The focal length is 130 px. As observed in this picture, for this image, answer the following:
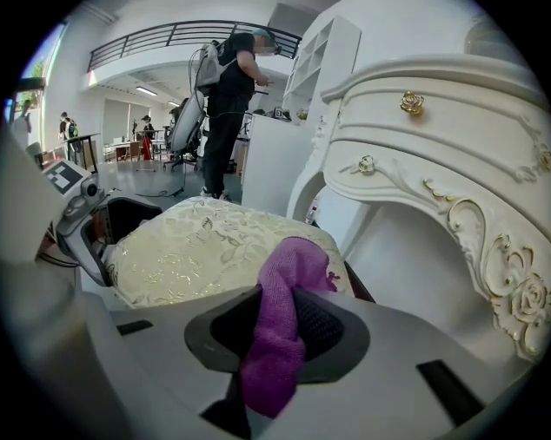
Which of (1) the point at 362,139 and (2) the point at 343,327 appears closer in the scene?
(2) the point at 343,327

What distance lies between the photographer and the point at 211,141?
789 mm

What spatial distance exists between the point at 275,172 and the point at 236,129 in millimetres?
416

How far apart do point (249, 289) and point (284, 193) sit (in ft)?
3.232

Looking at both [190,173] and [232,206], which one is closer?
[232,206]

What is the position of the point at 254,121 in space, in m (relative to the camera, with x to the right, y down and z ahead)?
(-0.138, -0.629, 0.719)

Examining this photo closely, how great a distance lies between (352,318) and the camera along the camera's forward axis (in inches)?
1.99

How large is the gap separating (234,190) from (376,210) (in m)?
1.464

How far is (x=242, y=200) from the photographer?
101.8 cm

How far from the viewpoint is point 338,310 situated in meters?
0.059

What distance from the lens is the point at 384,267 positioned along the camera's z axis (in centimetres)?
46.9

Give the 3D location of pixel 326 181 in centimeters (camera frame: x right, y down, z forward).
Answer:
(10.7, -8.1, 25.9)

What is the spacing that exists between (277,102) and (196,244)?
4.569 metres

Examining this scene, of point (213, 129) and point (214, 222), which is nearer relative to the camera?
point (214, 222)

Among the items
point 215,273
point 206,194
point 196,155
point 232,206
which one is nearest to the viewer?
point 215,273

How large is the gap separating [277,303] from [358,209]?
0.600 m

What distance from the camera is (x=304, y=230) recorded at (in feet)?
0.794

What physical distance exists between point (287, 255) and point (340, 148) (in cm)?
22.2

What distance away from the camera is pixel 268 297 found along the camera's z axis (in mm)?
91

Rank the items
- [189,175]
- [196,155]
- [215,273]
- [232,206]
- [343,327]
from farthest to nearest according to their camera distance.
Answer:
[196,155] → [189,175] → [232,206] → [215,273] → [343,327]

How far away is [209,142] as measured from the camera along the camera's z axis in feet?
2.660

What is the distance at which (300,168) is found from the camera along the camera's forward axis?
3.089 ft

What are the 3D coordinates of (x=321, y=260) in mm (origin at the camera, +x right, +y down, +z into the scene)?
(44, 40, 120)
